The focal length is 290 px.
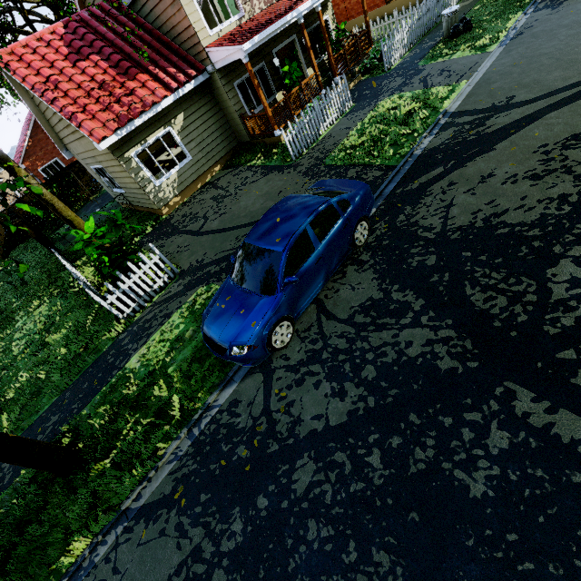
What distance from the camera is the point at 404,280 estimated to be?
17.3 feet

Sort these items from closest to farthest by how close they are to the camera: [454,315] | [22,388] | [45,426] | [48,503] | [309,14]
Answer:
[454,315] < [48,503] < [45,426] < [22,388] < [309,14]

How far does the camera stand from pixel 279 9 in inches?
446

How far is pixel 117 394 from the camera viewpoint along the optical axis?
6355 mm

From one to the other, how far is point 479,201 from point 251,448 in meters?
6.17

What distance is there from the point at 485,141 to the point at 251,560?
9211 millimetres

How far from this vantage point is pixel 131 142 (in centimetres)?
1077

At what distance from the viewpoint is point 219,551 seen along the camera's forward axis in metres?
3.69

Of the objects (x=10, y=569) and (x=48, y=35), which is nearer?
(x=10, y=569)

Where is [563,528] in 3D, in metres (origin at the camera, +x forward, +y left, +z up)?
(2.67, -2.51, -2.19)

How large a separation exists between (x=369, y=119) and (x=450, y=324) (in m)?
9.00

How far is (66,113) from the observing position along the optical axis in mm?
9742

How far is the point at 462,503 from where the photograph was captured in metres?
3.05

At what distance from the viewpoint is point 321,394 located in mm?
4488

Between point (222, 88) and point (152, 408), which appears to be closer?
point (152, 408)

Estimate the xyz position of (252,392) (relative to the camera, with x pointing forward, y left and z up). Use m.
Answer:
(5.05, 0.65, -1.77)

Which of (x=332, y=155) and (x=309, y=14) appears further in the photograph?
(x=309, y=14)

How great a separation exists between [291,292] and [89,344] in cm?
622

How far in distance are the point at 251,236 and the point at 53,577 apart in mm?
6201

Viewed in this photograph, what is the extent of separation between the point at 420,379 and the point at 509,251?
2.68 metres

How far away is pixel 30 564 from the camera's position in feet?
14.9

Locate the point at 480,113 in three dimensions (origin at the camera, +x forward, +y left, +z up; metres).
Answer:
(7.82, -5.12, 4.75)

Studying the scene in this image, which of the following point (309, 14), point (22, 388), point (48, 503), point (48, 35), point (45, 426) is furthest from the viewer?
point (309, 14)
